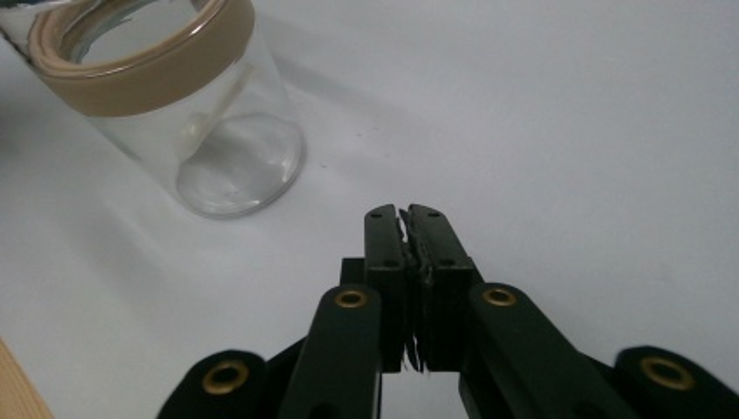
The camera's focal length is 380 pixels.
depth order the surface at (x=164, y=357) vs the jar at (x=166, y=105) - farther = the surface at (x=164, y=357)
the surface at (x=79, y=255) depth estimate = 7.7 inches
the surface at (x=488, y=44) ↔ the jar at (x=166, y=105) distance = 7.4 inches
